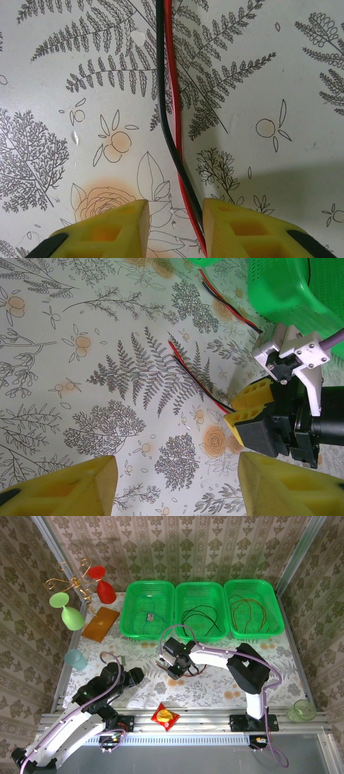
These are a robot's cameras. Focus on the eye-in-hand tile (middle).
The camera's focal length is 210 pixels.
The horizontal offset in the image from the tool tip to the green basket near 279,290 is 14.4 cm right.
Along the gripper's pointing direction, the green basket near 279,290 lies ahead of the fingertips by 24.8 cm.
